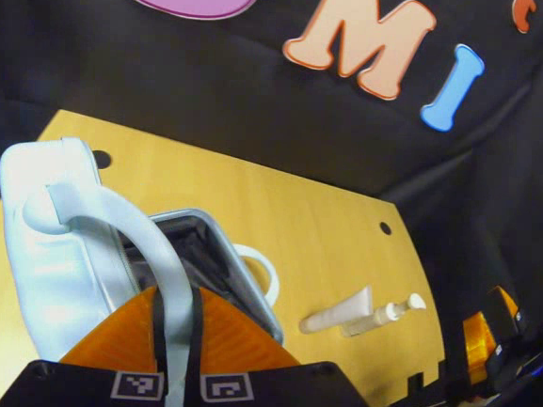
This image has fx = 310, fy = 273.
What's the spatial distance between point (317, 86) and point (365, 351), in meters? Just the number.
0.402

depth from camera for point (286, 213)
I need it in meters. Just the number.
0.454

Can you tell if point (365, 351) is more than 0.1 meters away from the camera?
yes

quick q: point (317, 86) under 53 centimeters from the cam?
yes

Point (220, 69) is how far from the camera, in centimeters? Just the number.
32.4

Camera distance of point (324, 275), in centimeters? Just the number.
40.2

